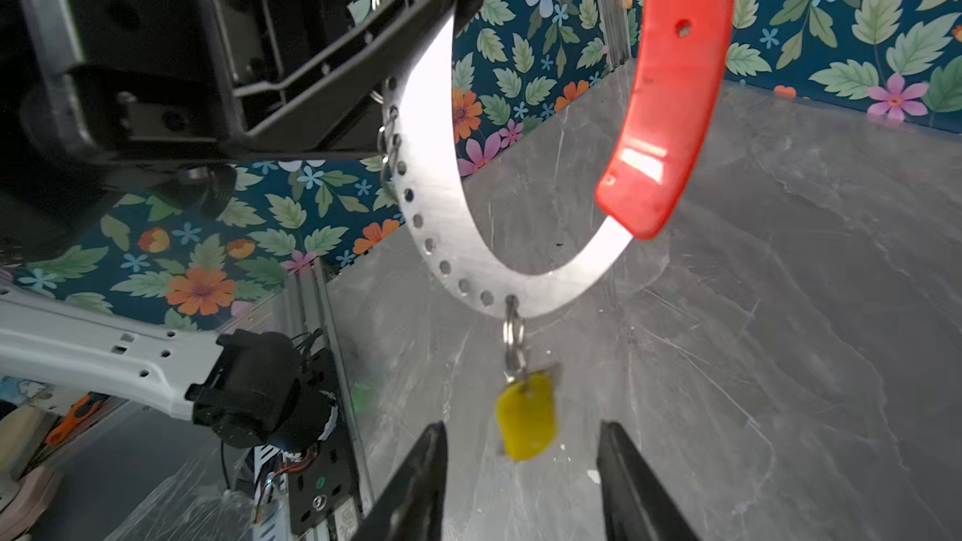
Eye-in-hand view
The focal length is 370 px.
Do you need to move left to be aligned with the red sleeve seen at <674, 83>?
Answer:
No.
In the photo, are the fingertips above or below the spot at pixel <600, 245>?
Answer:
Below.
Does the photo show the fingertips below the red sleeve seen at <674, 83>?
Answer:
Yes.
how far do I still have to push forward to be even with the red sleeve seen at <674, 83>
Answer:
0.018 meters.
